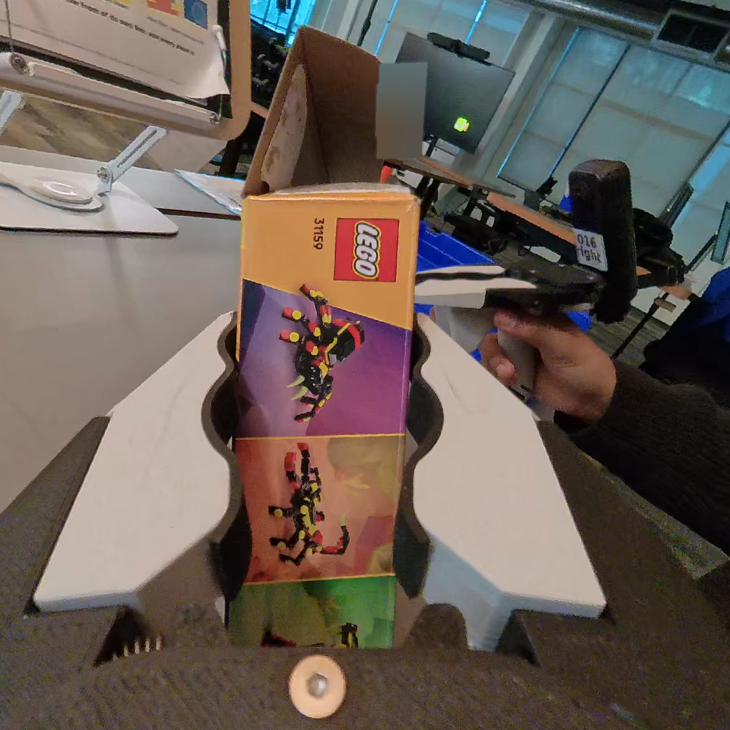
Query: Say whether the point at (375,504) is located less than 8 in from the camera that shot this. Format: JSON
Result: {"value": true}
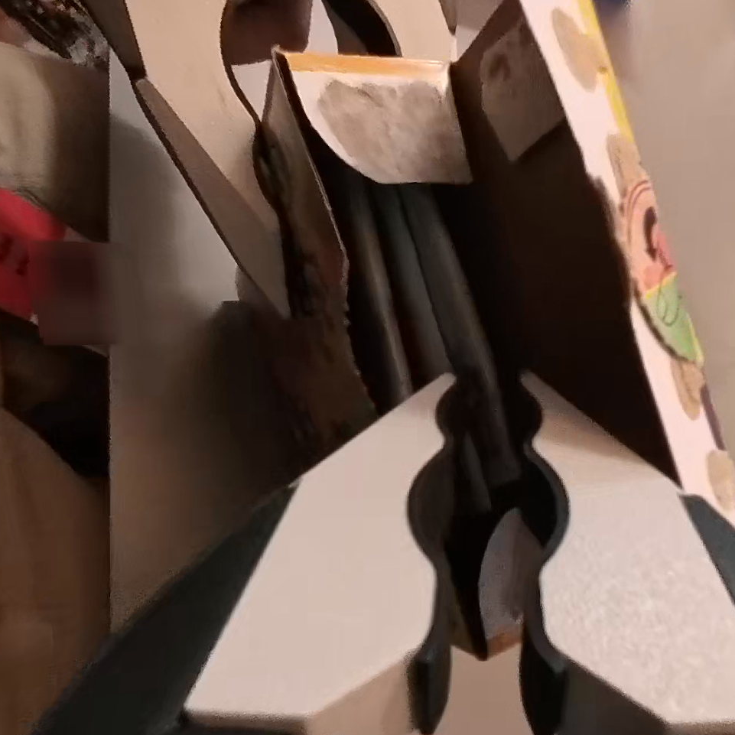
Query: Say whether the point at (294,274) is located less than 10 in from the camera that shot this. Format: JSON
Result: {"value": true}
